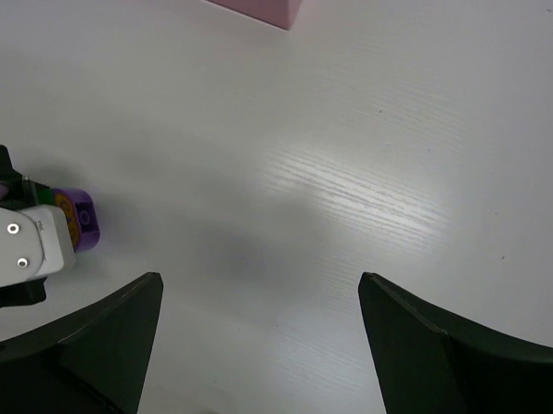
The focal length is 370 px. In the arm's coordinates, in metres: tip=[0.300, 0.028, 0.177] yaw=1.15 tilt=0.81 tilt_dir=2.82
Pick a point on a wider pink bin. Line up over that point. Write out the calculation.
Wider pink bin: at (279, 13)
Where the gripper would land: (284, 238)
Offset right in the image: about -0.001 m
Offset up in the image: about 0.188 m
Image right, in the arm's axes = (cos(yaw), sin(yaw)) = (cos(1.15), sin(1.15)) = (0.408, 0.913)
Image up, in the arm's axes = (-sin(yaw), cos(yaw)) = (-0.913, 0.408)
Move = offset right * image right + offset up * image up = -0.001 * (0.408, 0.913) + 0.188 * (-0.913, 0.408) = (-0.172, 0.076) m
Goal = tip + move = (0.300, 0.028) + (-0.172, 0.076) = (0.128, 0.104) m
Distance to move = sqrt((-0.172)^2 + 0.076^2) = 0.188 m
Lined up to begin with (within 0.02 m)? 0.188 >= 0.02, so no
